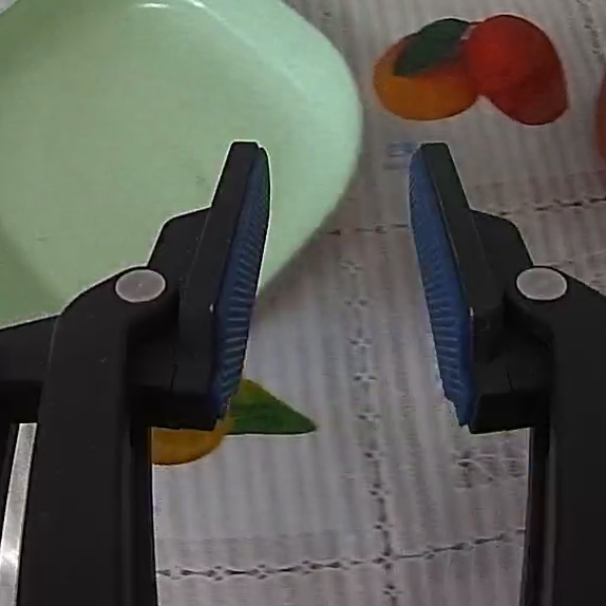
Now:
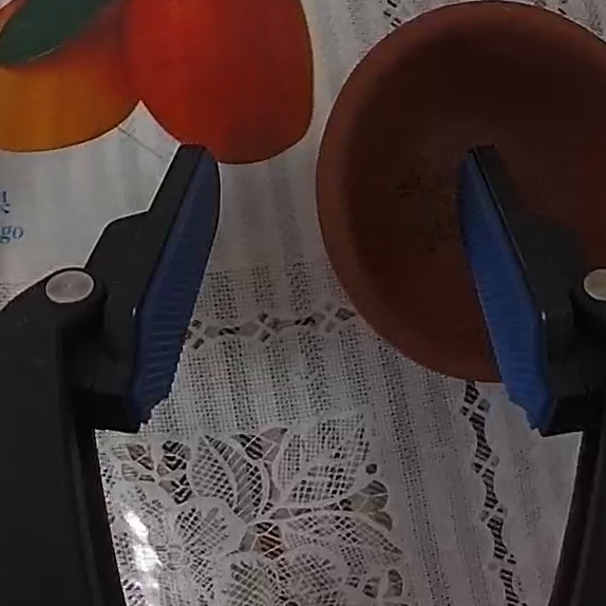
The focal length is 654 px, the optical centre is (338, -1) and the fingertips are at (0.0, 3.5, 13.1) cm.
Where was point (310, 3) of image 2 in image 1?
[558, 46]
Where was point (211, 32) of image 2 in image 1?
[512, 59]
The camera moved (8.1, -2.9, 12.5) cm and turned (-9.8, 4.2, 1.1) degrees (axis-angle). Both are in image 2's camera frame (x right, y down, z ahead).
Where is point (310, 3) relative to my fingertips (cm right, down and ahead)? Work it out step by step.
In image 1: (558, 46)
Lens distortion: too large to triangulate
Depth by eye: about 15.0 cm
Right of the camera = (x - centre x) * depth / focal length = (310 - 338) * 15.0 / 654 = -0.6 cm
Down from the camera = (y - centre y) * depth / focal length = (3 - (-1)) * 15.0 / 654 = 0.1 cm
Offset = (right, down, depth) - fingertips = (-0.6, 0.1, 15.0) - (0.0, 3.5, 13.1) = (-0.6, -3.4, 1.9) cm
Would the fingertips close on that exact spot? no
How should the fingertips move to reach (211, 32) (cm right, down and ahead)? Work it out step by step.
In image 1: (512, 59)
Lens distortion: small
Corrected for the turn = (512, 59) rotated by (9.8, -4.2, -1.1) degrees = (461, -56)
Parallax in x = 461 - 211 = 250 px
Pixels from centre = 461 - 338 = 123 px
Depth = (focal length * move right - pixels from centre * move ahead) / parallax = (654 * 8.1 - 123 * 12.5) / 250 = (5297.4 - 1537.5) / 250 = 3759.9 / 250 = 15.0 cm
Right of the camera = (x - centre x) * depth / focal length = (211 - 338) * 15.0 / 654 = -2.9 cm
Down from the camera = (y - centre y) * depth / focal length = (32 - (-1)) * 15.0 / 654 = 0.8 cm
Offset = (right, down, depth) - fingertips = (-2.9, 0.8, 15.0) - (0.0, 3.5, 13.1) = (-2.9, -2.7, 1.9) cm
Would the fingertips close on that exact spot? no
